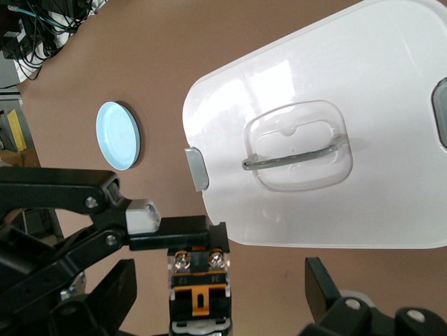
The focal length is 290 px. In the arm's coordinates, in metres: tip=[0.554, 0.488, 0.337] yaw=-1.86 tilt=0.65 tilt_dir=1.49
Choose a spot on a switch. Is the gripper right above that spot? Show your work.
Switch: pixel (197, 291)
Where the gripper would land: (220, 263)
Gap right in the image ≈ 0.003 m
Gap up in the image ≈ -0.003 m
Image right, in the arm's axes = (cos(yaw), sin(yaw)) = (cos(-1.86), sin(-1.86)) = (-0.285, -0.958)
Image up, in the arm's axes = (-sin(yaw), cos(yaw)) = (0.958, -0.285)
Move = gap right × image right + gap up × image up = 0.003 × (-0.285, -0.958) + (-0.003) × (0.958, -0.285) = (-0.004, -0.002) m
Goal = tip + move = (0.554, 0.488) + (-0.004, -0.002) = (0.550, 0.486) m
Length of the move = √((-0.004)² + (-0.002)²) = 0.004 m
Lined up (within 0.02 m)? 0.004 < 0.02, so yes
